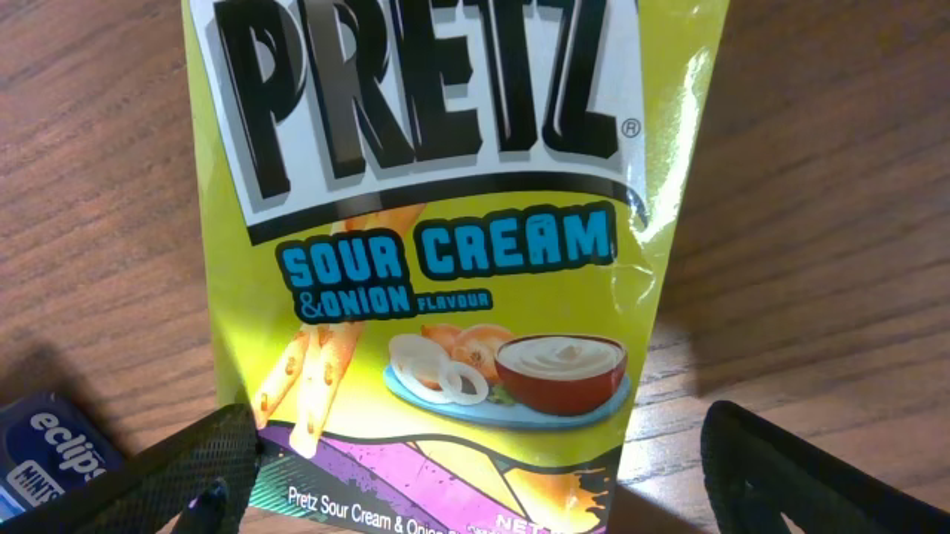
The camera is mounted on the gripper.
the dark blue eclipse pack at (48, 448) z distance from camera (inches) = 4.8
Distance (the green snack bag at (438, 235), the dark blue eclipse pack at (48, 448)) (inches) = 4.9
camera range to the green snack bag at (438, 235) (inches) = 2.9
